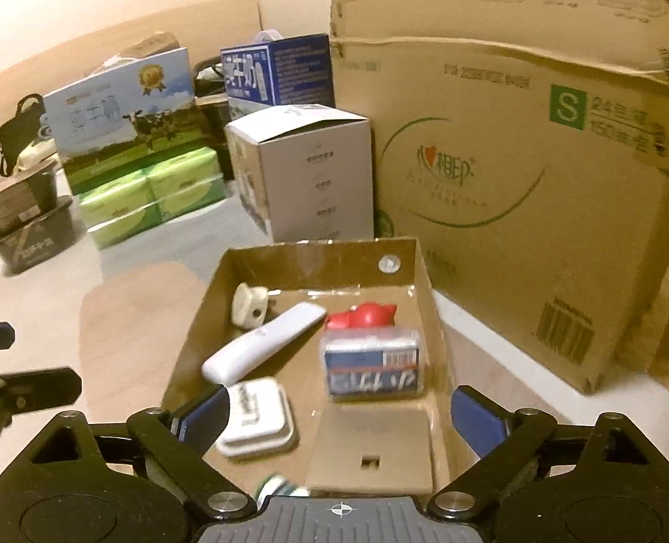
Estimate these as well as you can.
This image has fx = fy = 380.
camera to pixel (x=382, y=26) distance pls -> around 33.1 cm
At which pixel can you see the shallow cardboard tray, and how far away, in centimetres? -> (x=321, y=260), 42.2 cm
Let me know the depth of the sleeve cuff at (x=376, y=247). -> can't see any sleeve cuff
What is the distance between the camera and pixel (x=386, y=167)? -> around 42.0 cm
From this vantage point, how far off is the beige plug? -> around 36.8 cm
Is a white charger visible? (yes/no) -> yes
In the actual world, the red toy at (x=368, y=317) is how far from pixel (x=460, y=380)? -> around 10.1 cm
